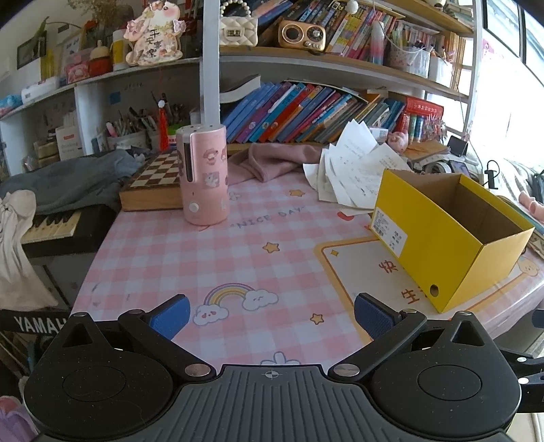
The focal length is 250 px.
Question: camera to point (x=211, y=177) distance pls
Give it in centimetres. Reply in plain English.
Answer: Point (x=211, y=177) appears at a camera distance of 38.9 cm.

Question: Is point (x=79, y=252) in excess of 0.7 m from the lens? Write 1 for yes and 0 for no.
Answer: 0

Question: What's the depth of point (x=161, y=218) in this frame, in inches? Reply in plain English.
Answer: Point (x=161, y=218) lies at roughly 17.7 in from the camera.

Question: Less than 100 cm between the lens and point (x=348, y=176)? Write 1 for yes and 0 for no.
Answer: 1

